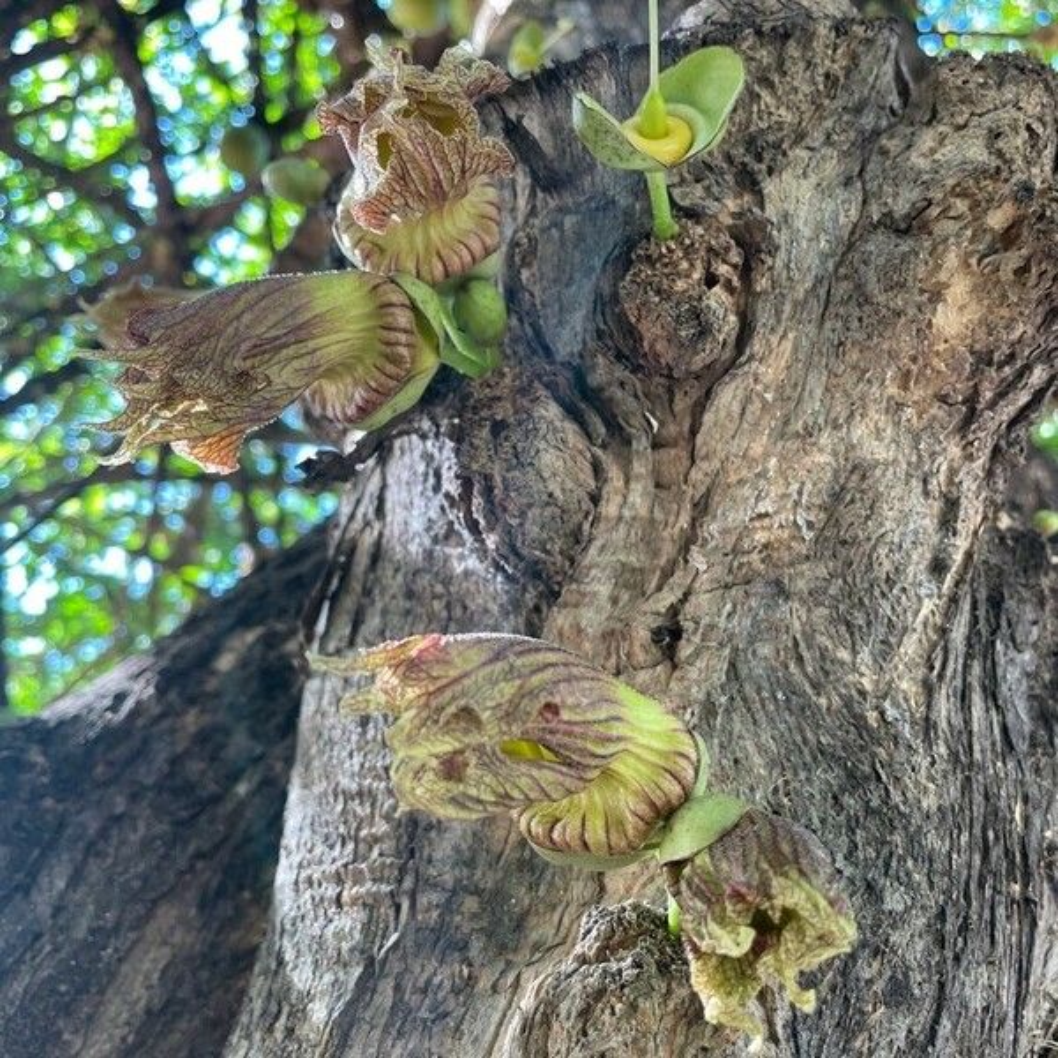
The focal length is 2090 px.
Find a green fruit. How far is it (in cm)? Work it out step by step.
Location: (295, 180)
Edges: (261, 175), (327, 186)
Span in the image = √((327 - 261)² + (186 - 175)²) = 67 px
Real span ≈ 2.6 cm
Depth = focal length · real span / span in the image = 2090 · 2.6 / 67 = 81.1 cm
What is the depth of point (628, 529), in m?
0.582
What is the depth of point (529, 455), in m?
0.592
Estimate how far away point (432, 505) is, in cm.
62.7
